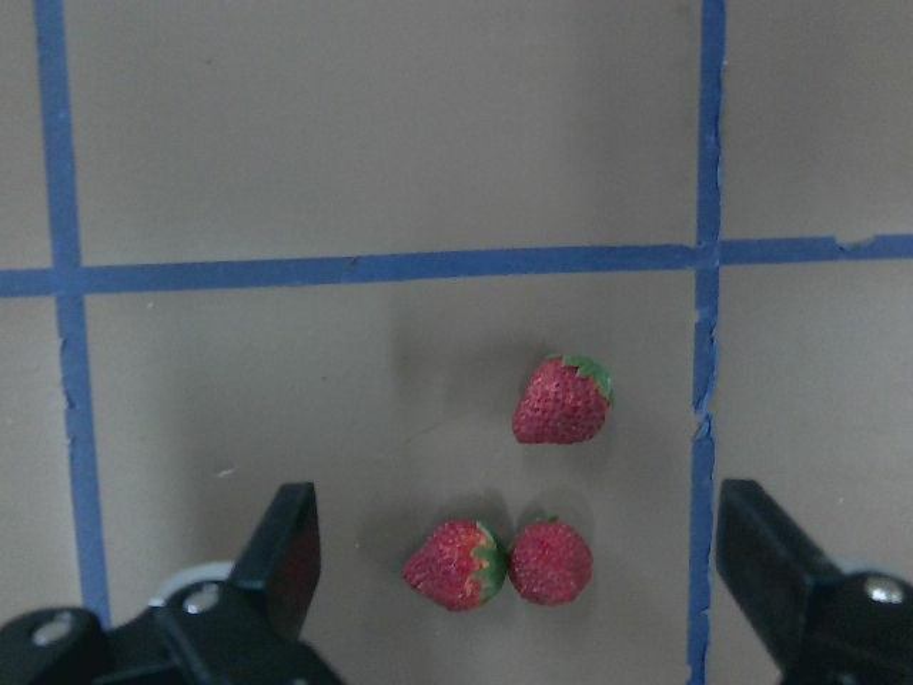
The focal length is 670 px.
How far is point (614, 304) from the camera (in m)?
0.260
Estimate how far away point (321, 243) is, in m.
0.245
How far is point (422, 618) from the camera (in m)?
0.267
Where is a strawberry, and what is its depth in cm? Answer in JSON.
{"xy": [568, 398], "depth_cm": 23.4}
